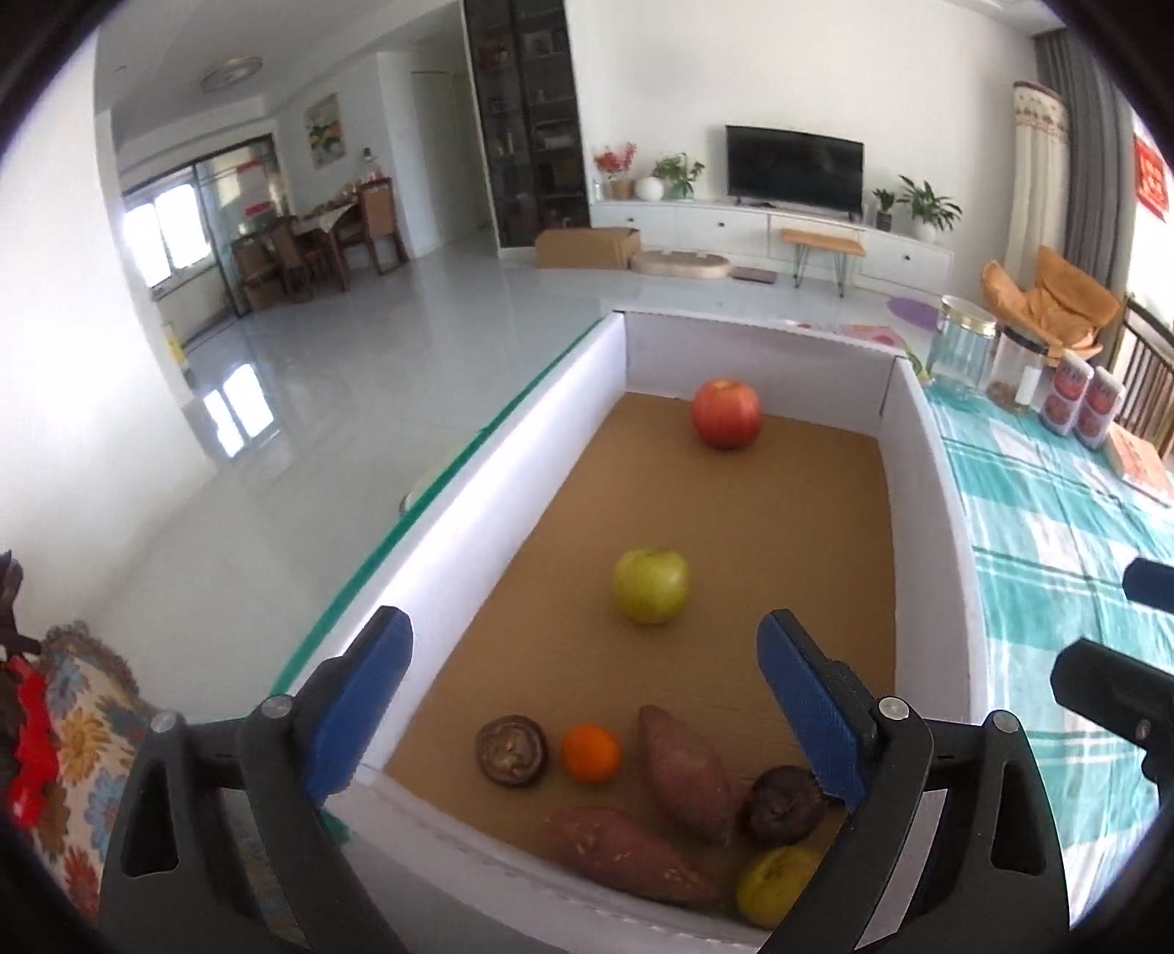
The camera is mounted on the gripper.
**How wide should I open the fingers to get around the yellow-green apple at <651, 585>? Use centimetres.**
4.8

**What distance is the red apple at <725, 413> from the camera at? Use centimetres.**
38.0

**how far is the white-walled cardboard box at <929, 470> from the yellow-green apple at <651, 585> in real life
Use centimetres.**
21.1

